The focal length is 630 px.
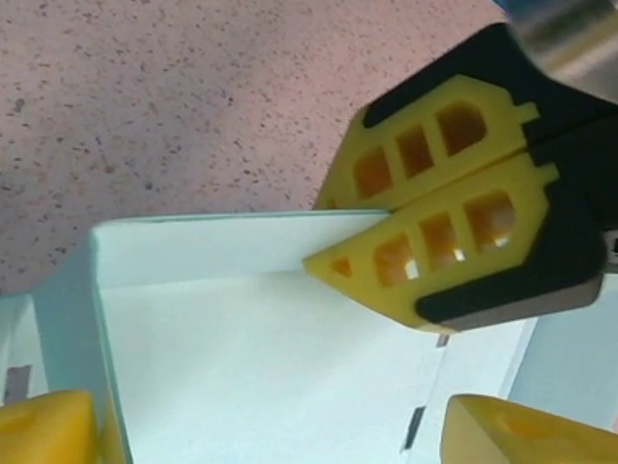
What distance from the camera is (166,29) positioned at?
31.0 cm

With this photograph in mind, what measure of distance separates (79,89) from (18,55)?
0.029 metres

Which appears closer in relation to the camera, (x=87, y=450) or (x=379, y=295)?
(x=87, y=450)

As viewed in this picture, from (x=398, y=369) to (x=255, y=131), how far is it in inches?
5.84

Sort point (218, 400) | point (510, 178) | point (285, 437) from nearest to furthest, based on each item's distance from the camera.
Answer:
point (510, 178) < point (218, 400) < point (285, 437)

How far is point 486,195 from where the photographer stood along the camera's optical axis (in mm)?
124

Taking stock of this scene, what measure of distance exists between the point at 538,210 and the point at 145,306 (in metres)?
0.083

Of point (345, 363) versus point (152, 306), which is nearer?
point (152, 306)

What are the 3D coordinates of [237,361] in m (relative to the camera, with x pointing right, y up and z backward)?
(-0.019, -0.033, -0.162)

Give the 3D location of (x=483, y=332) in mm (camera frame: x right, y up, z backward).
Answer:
(60, -35, -225)

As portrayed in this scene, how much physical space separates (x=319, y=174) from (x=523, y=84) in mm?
199

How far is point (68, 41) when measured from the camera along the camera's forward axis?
0.272m

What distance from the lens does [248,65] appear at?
32.8 centimetres

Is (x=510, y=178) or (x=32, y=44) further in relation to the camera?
(x=32, y=44)

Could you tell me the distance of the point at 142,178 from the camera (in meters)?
0.257

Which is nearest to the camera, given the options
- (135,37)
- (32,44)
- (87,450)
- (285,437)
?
(87,450)

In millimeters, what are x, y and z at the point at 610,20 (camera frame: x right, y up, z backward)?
(26, 18, -54)

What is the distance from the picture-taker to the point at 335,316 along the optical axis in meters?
0.177

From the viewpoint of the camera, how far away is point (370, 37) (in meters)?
0.406

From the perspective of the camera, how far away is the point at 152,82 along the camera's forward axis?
0.286 metres

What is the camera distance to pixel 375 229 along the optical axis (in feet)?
0.459

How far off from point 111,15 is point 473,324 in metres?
0.243
